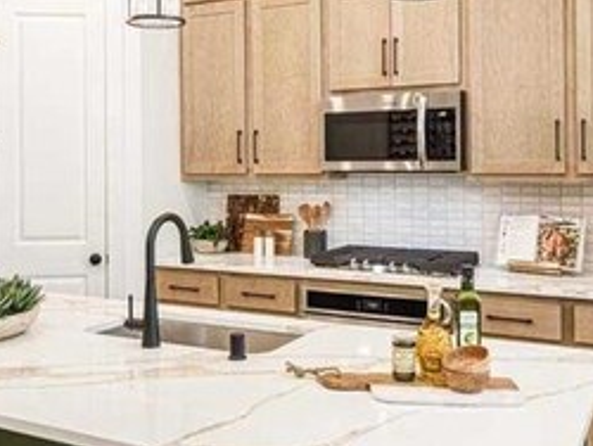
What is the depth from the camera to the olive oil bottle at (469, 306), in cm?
189.6
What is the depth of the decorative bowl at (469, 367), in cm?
177.2
